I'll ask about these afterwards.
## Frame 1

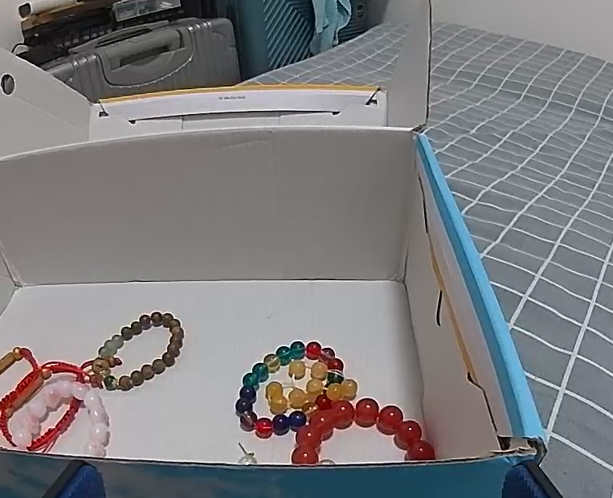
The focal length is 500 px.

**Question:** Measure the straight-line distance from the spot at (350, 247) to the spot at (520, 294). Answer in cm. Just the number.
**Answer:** 13.3

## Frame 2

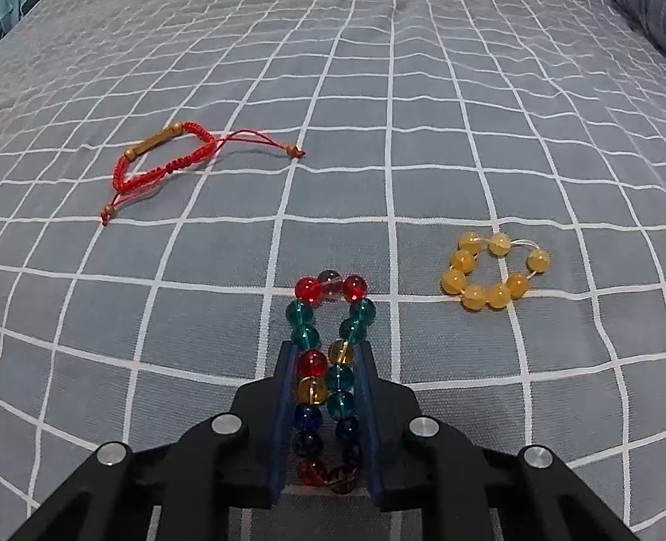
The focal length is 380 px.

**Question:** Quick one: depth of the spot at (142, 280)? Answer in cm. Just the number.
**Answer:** 15.1

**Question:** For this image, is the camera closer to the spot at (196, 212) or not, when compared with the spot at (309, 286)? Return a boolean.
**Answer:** false

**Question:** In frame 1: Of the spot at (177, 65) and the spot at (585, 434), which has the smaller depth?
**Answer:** spot at (585, 434)

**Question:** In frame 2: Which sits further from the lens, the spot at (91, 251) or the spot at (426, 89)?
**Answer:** spot at (426, 89)

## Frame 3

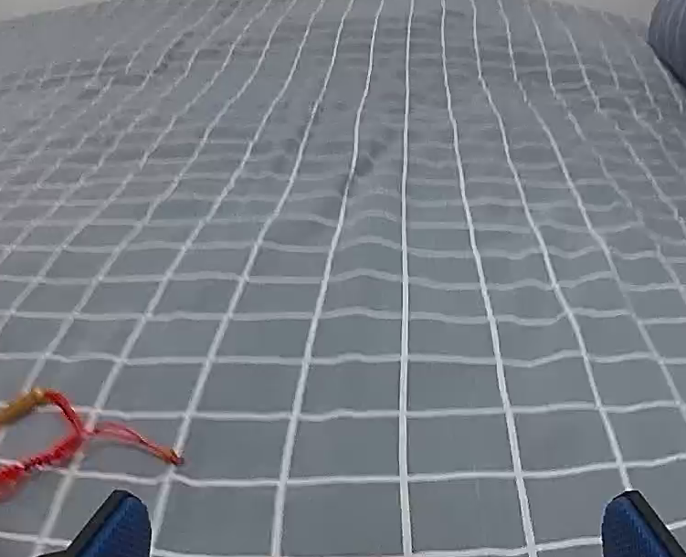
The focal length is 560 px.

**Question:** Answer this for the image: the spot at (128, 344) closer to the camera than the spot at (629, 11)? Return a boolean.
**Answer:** true

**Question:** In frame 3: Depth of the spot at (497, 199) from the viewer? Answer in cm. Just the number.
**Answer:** 43.7

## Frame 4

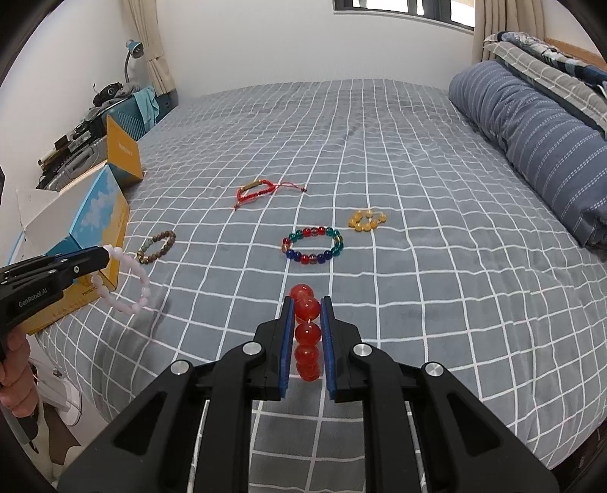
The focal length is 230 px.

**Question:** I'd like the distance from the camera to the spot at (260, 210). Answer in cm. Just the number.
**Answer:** 33.3

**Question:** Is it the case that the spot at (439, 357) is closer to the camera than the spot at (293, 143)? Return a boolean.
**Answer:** true

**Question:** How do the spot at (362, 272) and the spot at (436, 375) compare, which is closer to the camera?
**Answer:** spot at (436, 375)

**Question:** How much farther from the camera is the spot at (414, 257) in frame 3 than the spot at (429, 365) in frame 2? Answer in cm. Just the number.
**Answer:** 23.5

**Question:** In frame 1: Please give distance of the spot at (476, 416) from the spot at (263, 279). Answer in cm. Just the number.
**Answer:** 22.5

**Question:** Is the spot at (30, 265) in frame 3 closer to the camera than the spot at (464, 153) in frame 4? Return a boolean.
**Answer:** true

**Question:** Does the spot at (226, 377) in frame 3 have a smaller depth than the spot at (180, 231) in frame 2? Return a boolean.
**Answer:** false

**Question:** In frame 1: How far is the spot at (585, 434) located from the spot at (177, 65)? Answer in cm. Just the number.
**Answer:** 88.1

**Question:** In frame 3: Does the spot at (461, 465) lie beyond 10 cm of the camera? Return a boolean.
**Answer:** true

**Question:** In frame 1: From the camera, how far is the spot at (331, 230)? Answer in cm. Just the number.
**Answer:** 34.5

